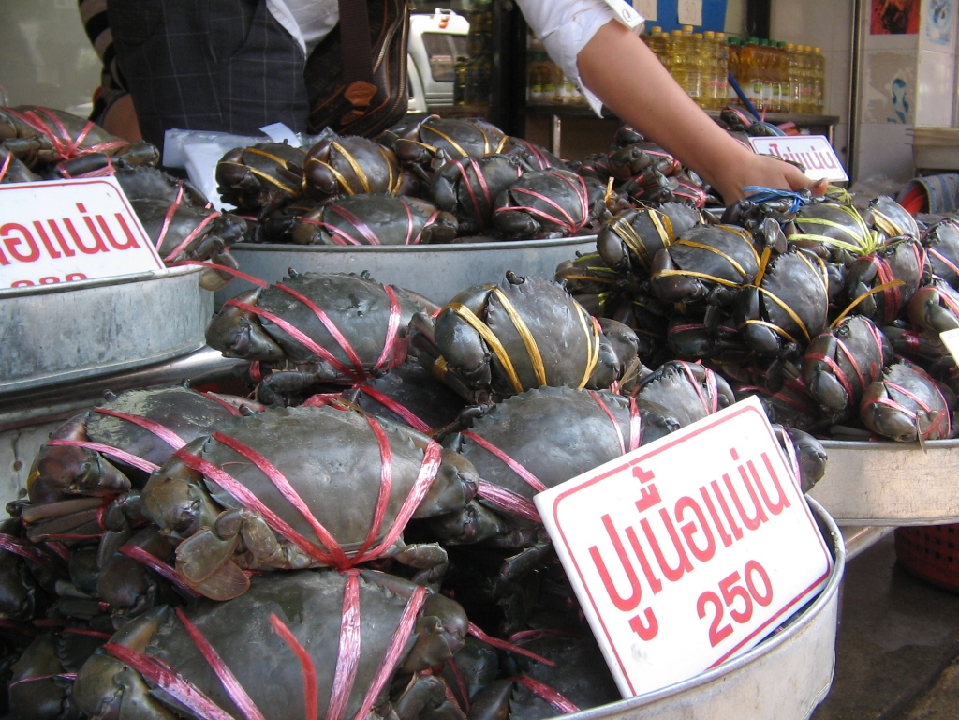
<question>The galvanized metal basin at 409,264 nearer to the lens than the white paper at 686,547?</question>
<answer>no</answer>
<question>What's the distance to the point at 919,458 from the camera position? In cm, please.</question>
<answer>91.6 centimetres</answer>
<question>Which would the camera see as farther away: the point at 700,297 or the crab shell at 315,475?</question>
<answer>the point at 700,297</answer>
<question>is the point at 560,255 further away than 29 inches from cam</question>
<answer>yes</answer>
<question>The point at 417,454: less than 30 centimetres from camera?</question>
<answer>no</answer>
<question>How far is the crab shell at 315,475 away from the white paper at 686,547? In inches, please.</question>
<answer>7.4 inches</answer>
